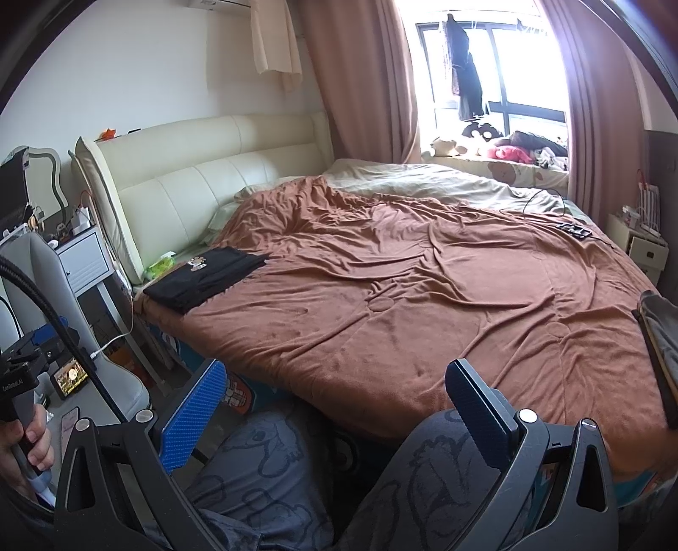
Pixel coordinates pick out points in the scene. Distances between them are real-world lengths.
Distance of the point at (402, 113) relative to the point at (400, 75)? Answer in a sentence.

The 3D distance between the point at (400, 75) and the point at (402, 113) comes to 0.9 ft.

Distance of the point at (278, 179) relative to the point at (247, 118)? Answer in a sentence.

The 3D distance between the point at (247, 118) and the point at (278, 179) comes to 1.5 ft.

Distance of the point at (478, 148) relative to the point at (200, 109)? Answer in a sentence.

The 3D distance between the point at (200, 109) and the point at (478, 148) comes to 6.1 ft.

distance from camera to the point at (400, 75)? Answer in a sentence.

The point at (400, 75) lies at roughly 4.1 ft from the camera.

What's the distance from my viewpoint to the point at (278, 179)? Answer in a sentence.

The point at (278, 179) lies at roughly 5.1 ft from the camera.

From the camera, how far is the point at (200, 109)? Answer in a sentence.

The distance between the lens and the point at (200, 109) is 3.9 ft.

